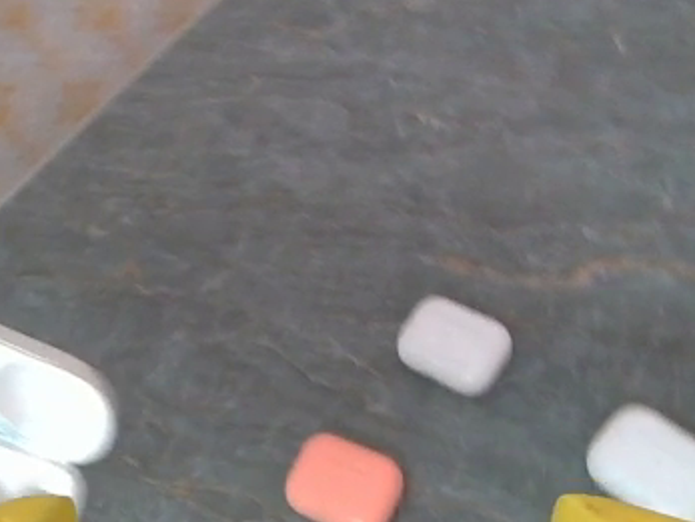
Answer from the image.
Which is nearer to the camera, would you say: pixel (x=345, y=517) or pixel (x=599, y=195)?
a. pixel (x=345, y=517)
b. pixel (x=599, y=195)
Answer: a
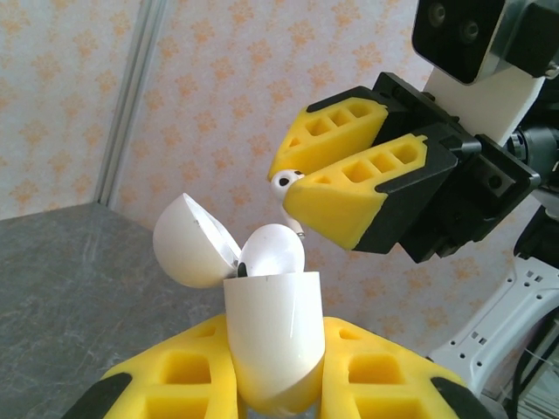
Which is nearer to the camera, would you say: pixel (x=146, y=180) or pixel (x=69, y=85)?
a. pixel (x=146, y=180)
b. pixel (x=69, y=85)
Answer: b
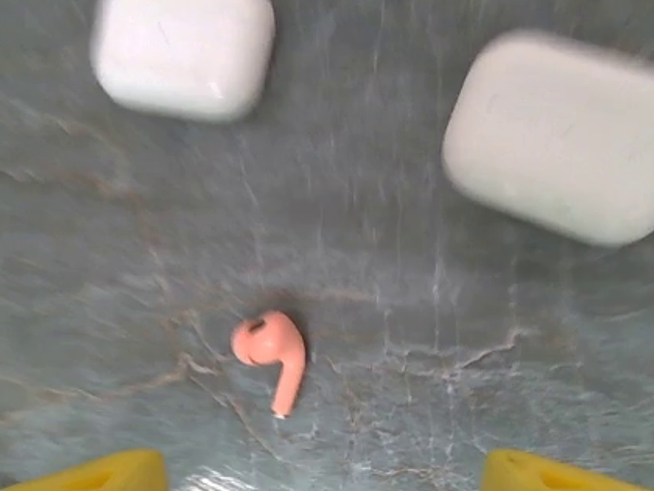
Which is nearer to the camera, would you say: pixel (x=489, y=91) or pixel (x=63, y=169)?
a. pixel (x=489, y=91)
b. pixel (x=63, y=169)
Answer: a
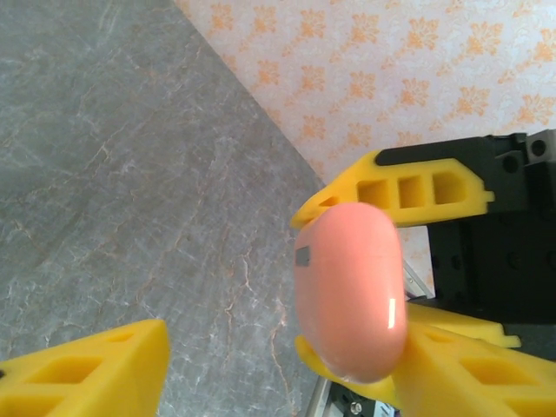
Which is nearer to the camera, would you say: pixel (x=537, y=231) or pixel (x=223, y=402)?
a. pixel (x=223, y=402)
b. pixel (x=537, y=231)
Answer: b
